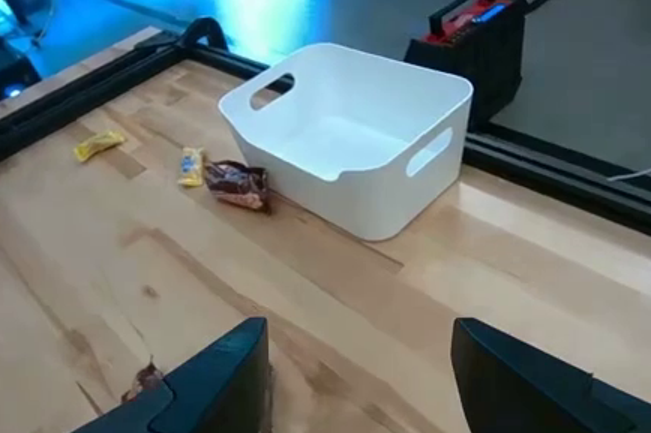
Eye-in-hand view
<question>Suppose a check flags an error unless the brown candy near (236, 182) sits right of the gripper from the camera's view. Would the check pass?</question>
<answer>no</answer>
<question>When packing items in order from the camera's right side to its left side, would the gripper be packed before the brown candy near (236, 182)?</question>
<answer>yes</answer>
